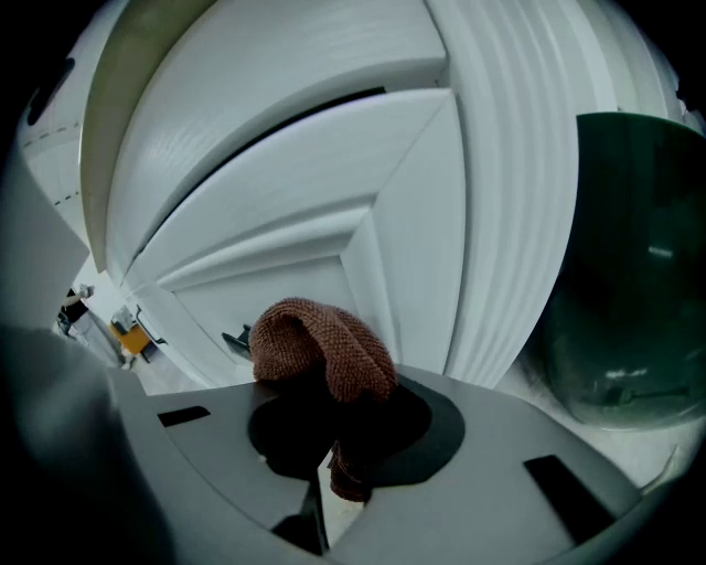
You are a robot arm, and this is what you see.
* **nearer to lens (the point at 310,138 / the point at 321,312):** the point at 310,138
* **the point at 316,172 depth from viewpoint:** 1.8in
* **closest to lens, the point at 408,385 or the point at 317,168:** the point at 317,168
* **direct distance the point at 317,168–the point at 310,138:** 0.4in
